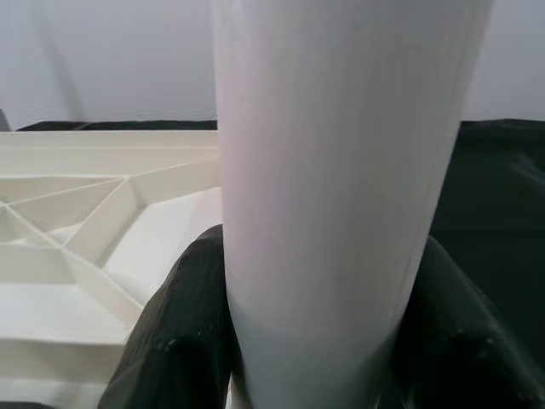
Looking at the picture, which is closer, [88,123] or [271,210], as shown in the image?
[271,210]

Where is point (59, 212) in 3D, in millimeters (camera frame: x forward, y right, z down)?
(343, -216, 14)

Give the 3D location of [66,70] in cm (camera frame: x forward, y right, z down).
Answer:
(58.2, -35.2, -21.8)

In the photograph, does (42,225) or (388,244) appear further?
(42,225)

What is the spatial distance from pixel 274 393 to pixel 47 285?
0.274 metres

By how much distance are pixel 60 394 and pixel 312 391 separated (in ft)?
0.628

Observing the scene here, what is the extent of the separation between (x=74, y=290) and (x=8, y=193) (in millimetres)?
224

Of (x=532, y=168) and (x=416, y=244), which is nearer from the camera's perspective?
(x=416, y=244)

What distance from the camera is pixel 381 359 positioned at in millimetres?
63

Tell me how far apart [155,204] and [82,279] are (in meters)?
0.116

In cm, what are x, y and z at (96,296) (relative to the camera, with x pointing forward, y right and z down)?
(25.4, -13.1, 7.3)

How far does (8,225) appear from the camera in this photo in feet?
1.059

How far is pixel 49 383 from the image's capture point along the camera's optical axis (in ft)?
0.633

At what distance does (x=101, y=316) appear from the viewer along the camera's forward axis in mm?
242

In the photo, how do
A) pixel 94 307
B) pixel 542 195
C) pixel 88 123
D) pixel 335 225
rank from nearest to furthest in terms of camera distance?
1. pixel 335 225
2. pixel 94 307
3. pixel 542 195
4. pixel 88 123

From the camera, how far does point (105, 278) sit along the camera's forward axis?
0.845 feet

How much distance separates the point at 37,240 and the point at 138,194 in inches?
4.03

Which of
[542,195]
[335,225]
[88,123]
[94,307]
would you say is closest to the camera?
[335,225]

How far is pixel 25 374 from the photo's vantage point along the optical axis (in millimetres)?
199

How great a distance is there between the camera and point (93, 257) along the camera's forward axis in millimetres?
286

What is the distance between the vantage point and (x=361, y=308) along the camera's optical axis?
56mm

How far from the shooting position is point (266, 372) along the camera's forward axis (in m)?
0.062
